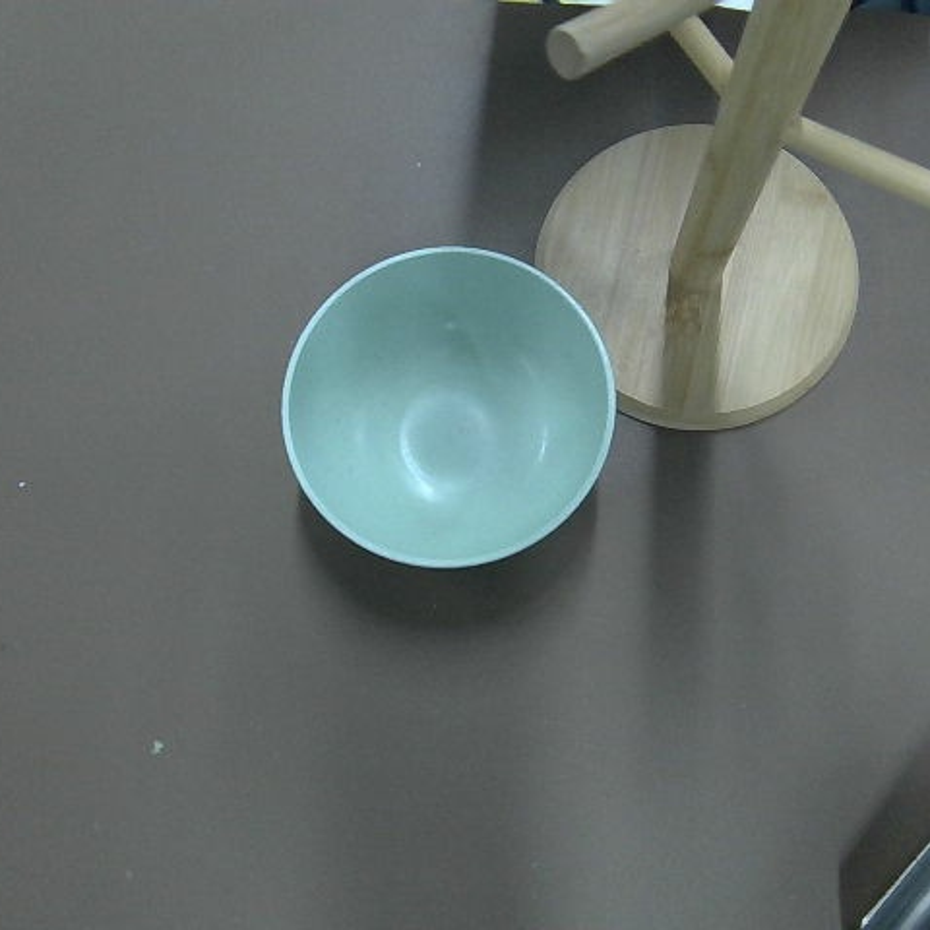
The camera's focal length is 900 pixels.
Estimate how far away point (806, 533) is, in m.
0.40
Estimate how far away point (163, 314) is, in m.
0.44
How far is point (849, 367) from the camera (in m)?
0.42
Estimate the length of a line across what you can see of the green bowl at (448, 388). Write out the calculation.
Real span ≈ 13.5 cm
Edge pixels: (331, 523), (564, 290)
Span in the image = sqrt((564 - 331)^2 + (523 - 290)^2) = 330 px
